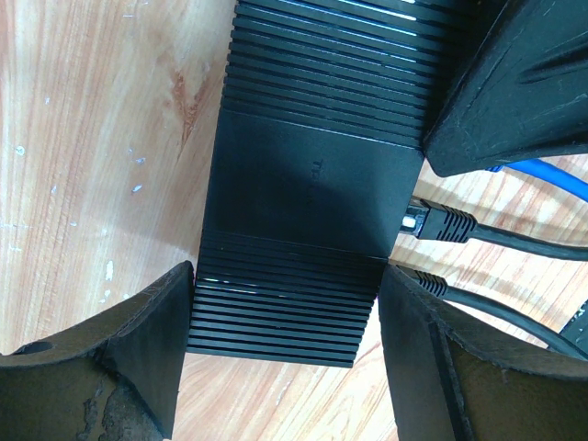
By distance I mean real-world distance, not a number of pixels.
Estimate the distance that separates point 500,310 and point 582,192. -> about 6.1 cm
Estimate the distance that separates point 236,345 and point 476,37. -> about 12.5 cm
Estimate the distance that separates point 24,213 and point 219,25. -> about 9.8 cm
